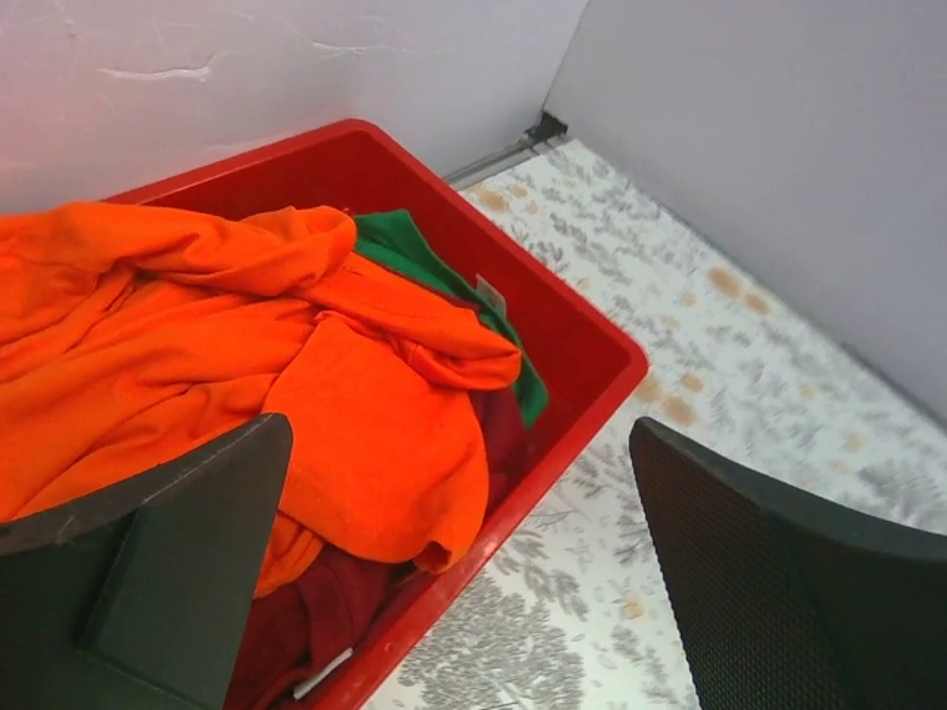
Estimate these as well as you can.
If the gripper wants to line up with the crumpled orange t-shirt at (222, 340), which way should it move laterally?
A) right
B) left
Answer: B
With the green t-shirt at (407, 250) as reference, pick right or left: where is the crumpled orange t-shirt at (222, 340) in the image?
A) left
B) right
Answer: A
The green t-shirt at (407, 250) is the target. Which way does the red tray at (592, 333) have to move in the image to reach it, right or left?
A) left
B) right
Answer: A
